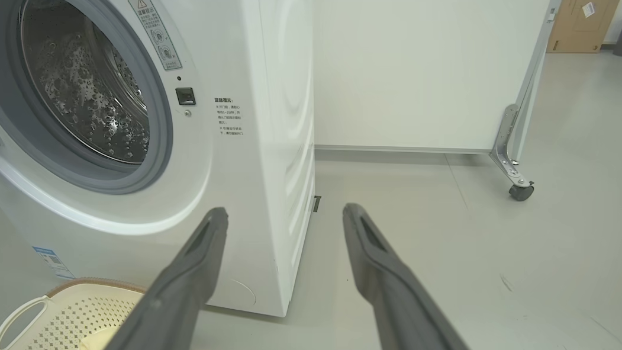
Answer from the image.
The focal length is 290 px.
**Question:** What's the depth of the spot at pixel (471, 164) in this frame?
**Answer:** 102.1 cm

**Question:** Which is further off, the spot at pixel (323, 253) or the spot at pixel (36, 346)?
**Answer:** The spot at pixel (323, 253)

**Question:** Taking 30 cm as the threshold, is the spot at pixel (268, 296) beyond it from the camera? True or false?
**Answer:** True

